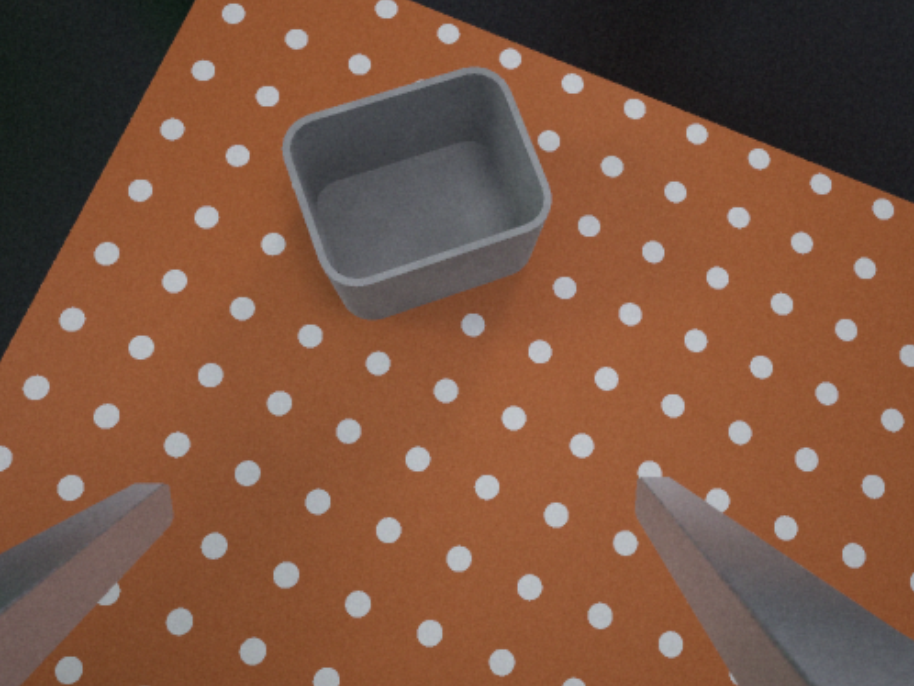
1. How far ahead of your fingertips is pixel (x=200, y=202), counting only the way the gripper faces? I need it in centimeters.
38.3 centimeters.
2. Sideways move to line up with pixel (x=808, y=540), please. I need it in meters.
Right 0.279 meters.
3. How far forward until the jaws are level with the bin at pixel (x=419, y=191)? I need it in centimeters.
38.9 centimeters.
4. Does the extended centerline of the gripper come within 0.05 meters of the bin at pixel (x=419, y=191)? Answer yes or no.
No.
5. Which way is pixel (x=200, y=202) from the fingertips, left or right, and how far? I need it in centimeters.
Left 19.1 centimeters.
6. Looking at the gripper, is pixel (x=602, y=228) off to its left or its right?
Right.
